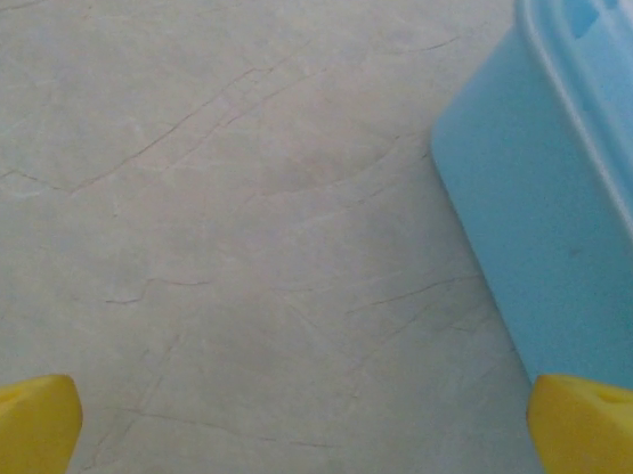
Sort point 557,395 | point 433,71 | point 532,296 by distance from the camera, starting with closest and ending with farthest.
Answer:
point 557,395 < point 532,296 < point 433,71

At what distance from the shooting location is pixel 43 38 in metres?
0.141

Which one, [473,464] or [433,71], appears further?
[433,71]

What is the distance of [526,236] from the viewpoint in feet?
0.396

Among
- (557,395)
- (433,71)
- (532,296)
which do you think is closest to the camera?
(557,395)

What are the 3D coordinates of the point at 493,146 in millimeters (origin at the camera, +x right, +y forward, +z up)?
(47, 120, 24)

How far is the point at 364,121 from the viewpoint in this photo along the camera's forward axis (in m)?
0.155

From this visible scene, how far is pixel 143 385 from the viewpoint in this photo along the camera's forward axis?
0.408 ft

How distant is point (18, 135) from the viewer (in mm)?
132

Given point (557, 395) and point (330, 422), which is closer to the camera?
point (557, 395)

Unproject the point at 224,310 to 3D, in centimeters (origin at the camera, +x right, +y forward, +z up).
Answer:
(-2.7, 13.1, -2.2)

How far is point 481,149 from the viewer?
0.125 metres

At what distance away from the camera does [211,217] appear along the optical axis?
0.137 metres

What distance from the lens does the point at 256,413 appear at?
12.8cm

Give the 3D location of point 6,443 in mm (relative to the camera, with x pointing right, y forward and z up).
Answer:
(-50, 71, -34)

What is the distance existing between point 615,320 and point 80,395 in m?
0.136

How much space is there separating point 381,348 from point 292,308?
30 mm

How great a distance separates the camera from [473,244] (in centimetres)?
14.7

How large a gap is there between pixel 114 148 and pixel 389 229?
0.091 metres

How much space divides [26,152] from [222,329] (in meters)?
0.081

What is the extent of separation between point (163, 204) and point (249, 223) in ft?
0.088

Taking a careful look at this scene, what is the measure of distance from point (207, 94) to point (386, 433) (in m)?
0.120

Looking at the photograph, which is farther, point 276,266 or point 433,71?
point 433,71
